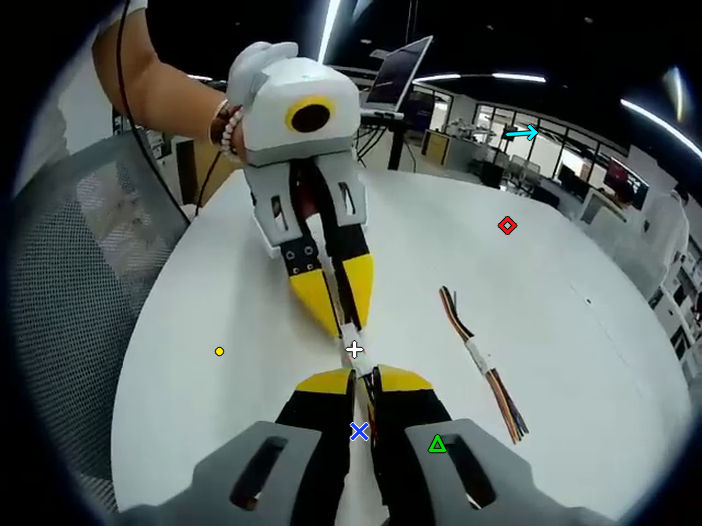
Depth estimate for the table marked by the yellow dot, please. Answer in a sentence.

By my estimate, the table marked by the yellow dot is 5.3 inches from the camera.

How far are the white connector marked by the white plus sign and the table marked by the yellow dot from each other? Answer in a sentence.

The estimated distance from the table marked by the yellow dot to the white connector marked by the white plus sign is 3.8 inches.

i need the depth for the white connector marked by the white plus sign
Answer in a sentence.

The photo places the white connector marked by the white plus sign at a depth of 5.4 inches.

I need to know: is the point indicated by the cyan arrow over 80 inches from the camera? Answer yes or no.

yes

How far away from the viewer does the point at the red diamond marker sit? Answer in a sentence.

The scene depth at the point at the red diamond marker is 15.8 inches.

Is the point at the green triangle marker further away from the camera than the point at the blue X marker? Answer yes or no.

no

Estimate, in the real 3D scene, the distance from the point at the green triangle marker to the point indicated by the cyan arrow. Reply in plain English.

Straight-line distance, the point at the green triangle marker to the point indicated by the cyan arrow: 257.0 inches.

